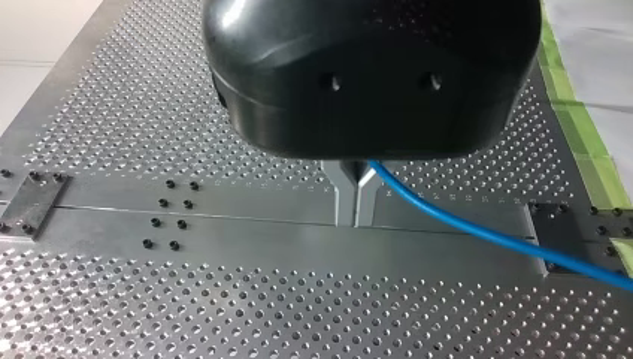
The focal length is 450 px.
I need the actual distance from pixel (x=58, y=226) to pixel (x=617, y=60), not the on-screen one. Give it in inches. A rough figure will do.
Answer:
Straight line: 36 inches.
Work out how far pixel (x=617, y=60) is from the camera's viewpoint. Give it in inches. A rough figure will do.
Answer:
About 31 inches from the camera.
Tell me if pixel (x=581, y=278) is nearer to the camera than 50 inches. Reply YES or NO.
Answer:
YES
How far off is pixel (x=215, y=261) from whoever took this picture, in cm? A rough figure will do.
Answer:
Its depth is about 51 centimetres.
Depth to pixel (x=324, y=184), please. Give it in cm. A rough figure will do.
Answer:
58 centimetres.
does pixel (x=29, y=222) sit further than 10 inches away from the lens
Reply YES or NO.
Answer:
YES
